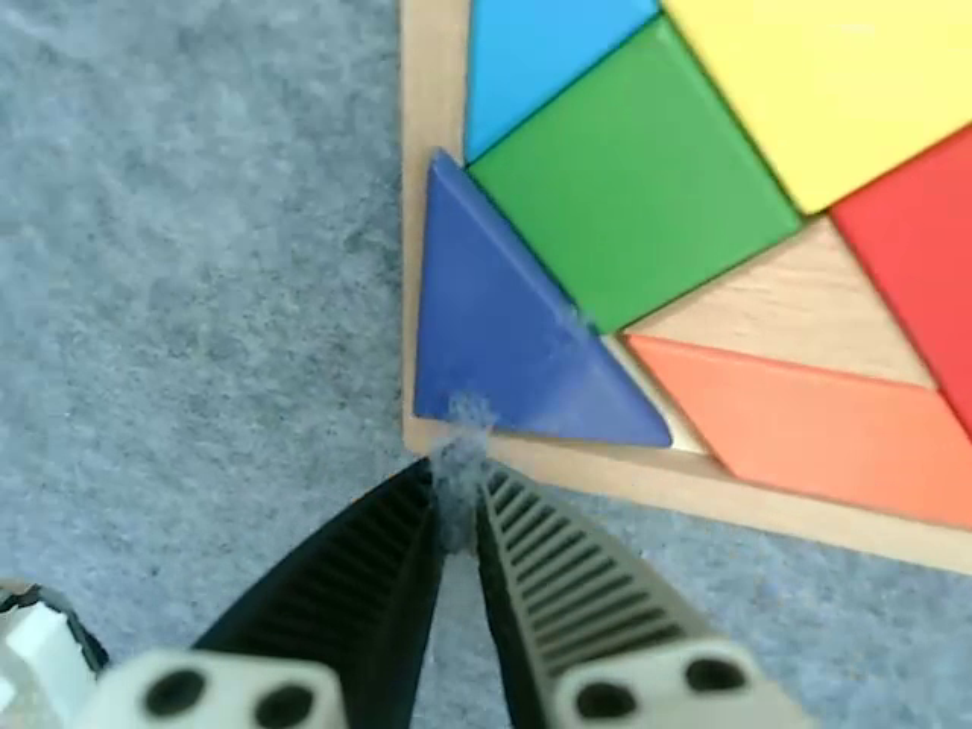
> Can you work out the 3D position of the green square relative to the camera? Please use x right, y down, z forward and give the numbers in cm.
(2.1, -2.6, 10.0)
